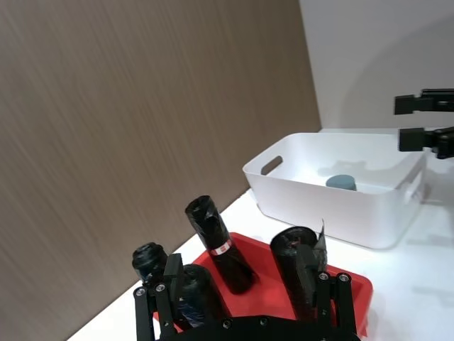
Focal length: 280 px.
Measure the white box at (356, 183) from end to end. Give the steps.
Actual span ≈ 31.2 cm
Endpoints: (258, 155), (419, 202)
Span in the image = √((419 - 258)² + (202 - 155)²) = 168 px
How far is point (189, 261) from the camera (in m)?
0.560
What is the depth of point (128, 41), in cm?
49.2
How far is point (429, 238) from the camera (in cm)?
43.7
